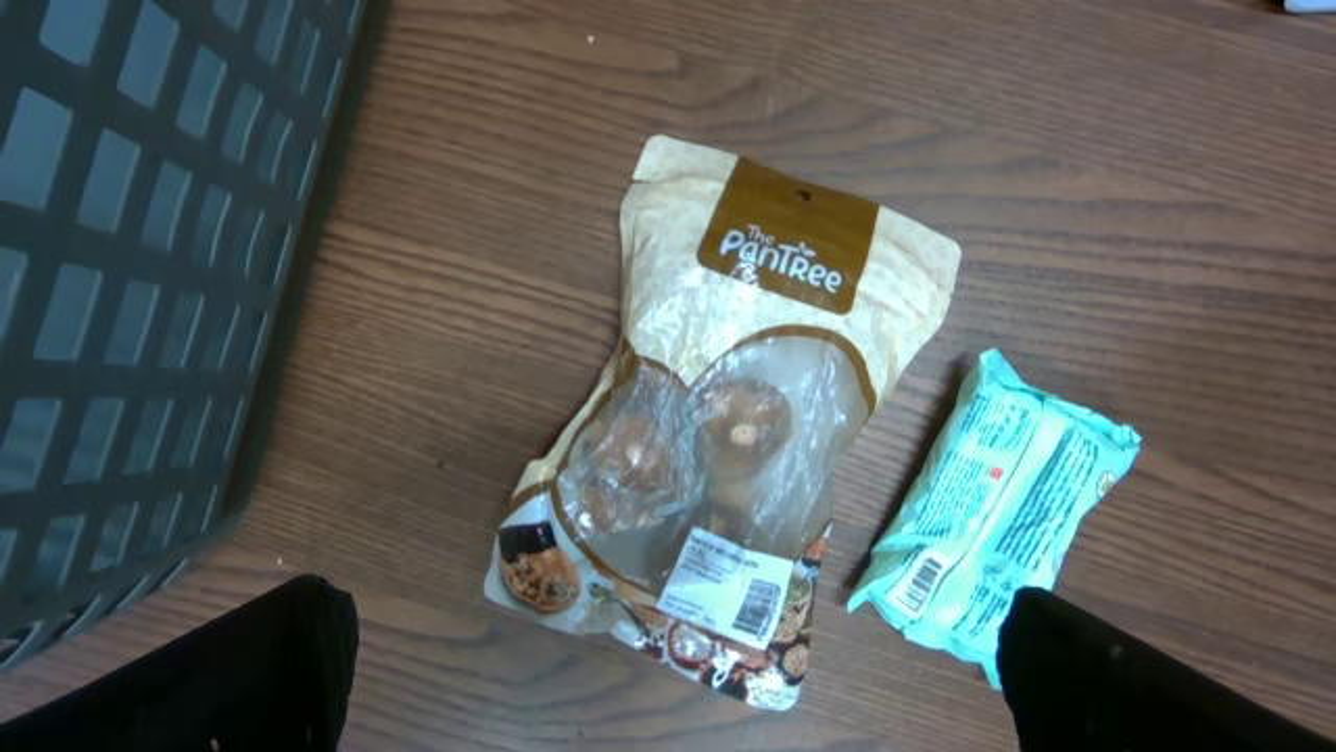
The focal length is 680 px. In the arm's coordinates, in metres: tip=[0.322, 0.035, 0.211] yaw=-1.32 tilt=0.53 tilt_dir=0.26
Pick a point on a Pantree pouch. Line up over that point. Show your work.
Pantree pouch: at (660, 546)
Spot straight below the gripper: (669, 493)
Gap right in the picture ≈ -0.003 m
Gap up in the picture ≈ -0.021 m
Picture right, in the arm's axes = (cos(yaw), sin(yaw)) = (cos(-1.32), sin(-1.32)) = (0.248, -0.969)
Picture up, in the arm's axes = (-sin(yaw), cos(yaw)) = (0.969, 0.248)
Move = gap right * picture right + gap up * picture up = -0.003 * (0.248, -0.969) + (-0.021) * (0.969, 0.248) = (-0.021, -0.002) m
New position = tip + move = (0.322, 0.035) + (-0.021, -0.002) = (0.301, 0.033) m
Distance to move = sqrt((-0.021)^2 + (-0.002)^2) = 0.021 m
Lined up already (within 0.02 m)? 0.021 >= 0.02, so no
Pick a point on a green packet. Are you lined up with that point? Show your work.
Green packet: at (1032, 456)
Spot straight below the gripper: (669, 493)
Gap right in the picture ≈ 0.151 m
Gap up in the picture ≈ 0.017 m
Picture right, in the arm's axes = (cos(yaw), sin(yaw)) = (cos(-1.32), sin(-1.32)) = (0.248, -0.969)
Picture up, in the arm's axes = (-sin(yaw), cos(yaw)) = (0.969, 0.248)
Move = gap right * picture right + gap up * picture up = 0.151 * (0.248, -0.969) + 0.017 * (0.969, 0.248) = (0.054, -0.142) m
New position = tip + move = (0.322, 0.035) + (0.054, -0.142) = (0.376, -0.107) m
Distance to move = sqrt(0.054^2 + (-0.142)^2) = 0.152 m
Lined up (within 0.02 m)? 0.152 >= 0.02, so no
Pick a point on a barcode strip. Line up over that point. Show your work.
Barcode strip: at (762, 594)
Spot straight below the gripper: (669, 493)
Gap right in the picture ≈ 0.038 m
Gap up in the picture ≈ -0.040 m
Picture right, in the arm's axes = (cos(yaw), sin(yaw)) = (cos(-1.32), sin(-1.32)) = (0.248, -0.969)
Picture up, in the arm's axes = (-sin(yaw), cos(yaw)) = (0.969, 0.248)
Move = gap right * picture right + gap up * picture up = 0.038 * (0.248, -0.969) + (-0.040) * (0.969, 0.248) = (-0.029, -0.047) m
New position = tip + move = (0.322, 0.035) + (-0.029, -0.047) = (0.293, -0.012) m
Distance to move = sqrt((-0.029)^2 + (-0.047)^2) = 0.055 m
Lined up already (within 0.02 m)? 0.055 >= 0.02, so no
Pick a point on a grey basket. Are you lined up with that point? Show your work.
Grey basket: at (178, 107)
Spot straight below the gripper: (669, 493)
Gap right in the picture ≈ -0.142 m
Gap up in the picture ≈ 0.117 m
Picture right, in the arm's axes = (cos(yaw), sin(yaw)) = (cos(-1.32), sin(-1.32)) = (0.248, -0.969)
Picture up, in the arm's axes = (-sin(yaw), cos(yaw)) = (0.969, 0.248)
Move = gap right * picture right + gap up * picture up = -0.142 * (0.248, -0.969) + 0.117 * (0.969, 0.248) = (0.078, 0.167) m
New position = tip + move = (0.322, 0.035) + (0.078, 0.167) = (0.400, 0.202) m
Distance to move = sqrt(0.078^2 + 0.167^2) = 0.184 m
Lined up (within 0.02 m)? 0.184 >= 0.02, so no
